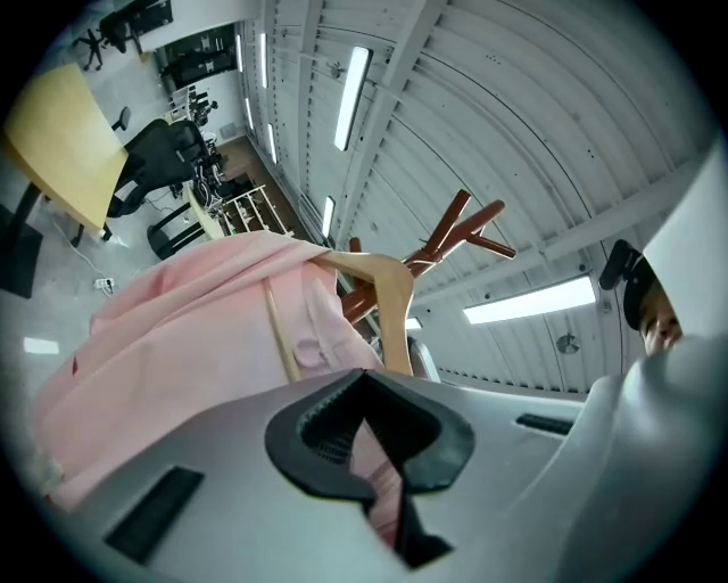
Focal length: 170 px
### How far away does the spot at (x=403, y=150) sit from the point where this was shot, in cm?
153.9 cm

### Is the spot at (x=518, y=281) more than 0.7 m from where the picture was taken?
yes

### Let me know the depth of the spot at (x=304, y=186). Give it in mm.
3816 mm

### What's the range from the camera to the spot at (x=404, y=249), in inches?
97.3 in

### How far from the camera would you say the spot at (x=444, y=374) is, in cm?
326.2 cm

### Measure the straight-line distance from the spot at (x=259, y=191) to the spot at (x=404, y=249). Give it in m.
4.344 m

